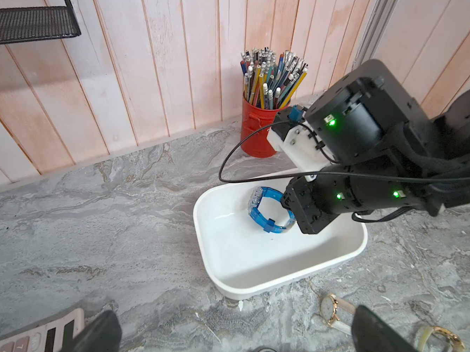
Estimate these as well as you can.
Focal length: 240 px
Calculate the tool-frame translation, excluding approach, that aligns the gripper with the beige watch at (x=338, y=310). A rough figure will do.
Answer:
Move 15 centimetres to the right and 21 centimetres down.
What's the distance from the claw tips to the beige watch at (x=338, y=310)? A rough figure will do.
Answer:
30 centimetres, roughly.
